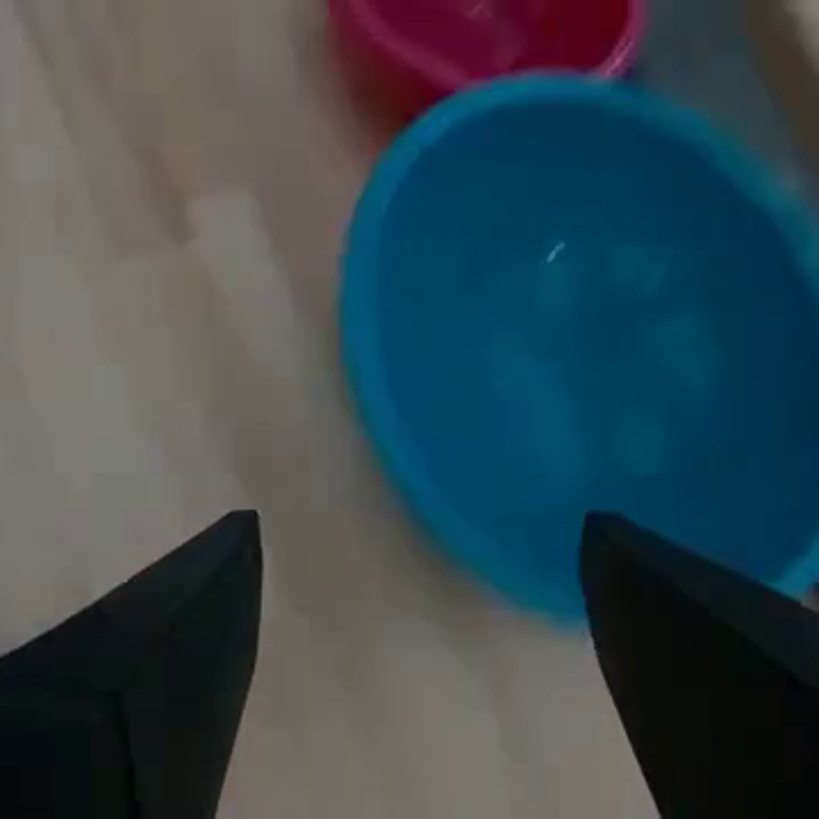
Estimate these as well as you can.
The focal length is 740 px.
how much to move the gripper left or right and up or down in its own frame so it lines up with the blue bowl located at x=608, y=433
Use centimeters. right 7.4 / down 3.7
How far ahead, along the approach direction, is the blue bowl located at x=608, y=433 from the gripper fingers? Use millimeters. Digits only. 132
